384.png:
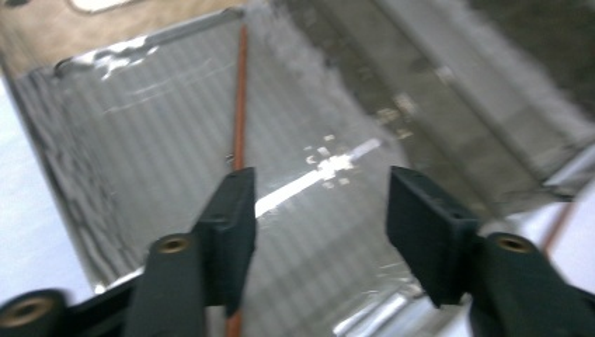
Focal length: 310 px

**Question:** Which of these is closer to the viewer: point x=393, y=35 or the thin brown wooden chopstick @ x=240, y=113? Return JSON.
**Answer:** {"estimate": "point x=393, y=35"}

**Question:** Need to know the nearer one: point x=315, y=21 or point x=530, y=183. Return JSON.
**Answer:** {"estimate": "point x=530, y=183"}

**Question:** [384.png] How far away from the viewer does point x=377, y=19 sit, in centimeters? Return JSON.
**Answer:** {"estimate_cm": 18.7}

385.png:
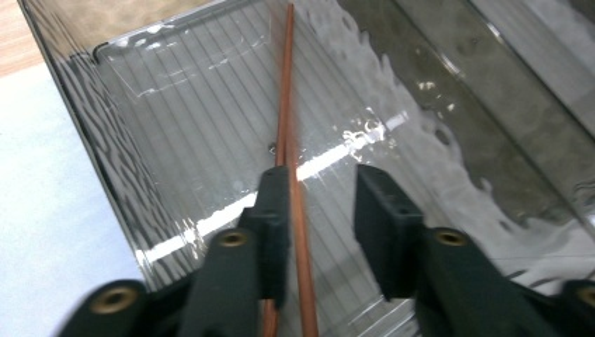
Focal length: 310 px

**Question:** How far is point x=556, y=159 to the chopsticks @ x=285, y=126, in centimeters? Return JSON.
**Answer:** {"estimate_cm": 14.7}

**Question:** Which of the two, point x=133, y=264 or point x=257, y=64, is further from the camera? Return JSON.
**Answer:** {"estimate": "point x=257, y=64"}

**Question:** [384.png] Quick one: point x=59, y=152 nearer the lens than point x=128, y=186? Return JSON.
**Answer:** {"estimate": true}

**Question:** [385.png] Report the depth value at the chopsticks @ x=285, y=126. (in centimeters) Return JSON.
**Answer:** {"estimate_cm": 19.8}

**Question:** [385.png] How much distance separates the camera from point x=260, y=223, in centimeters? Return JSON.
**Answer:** {"estimate_cm": 7.6}

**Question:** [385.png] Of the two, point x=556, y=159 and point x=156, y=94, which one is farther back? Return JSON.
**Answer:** {"estimate": "point x=156, y=94"}

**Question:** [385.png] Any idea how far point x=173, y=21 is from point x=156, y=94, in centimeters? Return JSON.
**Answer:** {"estimate_cm": 6.3}

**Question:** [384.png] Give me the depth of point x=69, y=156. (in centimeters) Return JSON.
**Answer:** {"estimate_cm": 14.5}

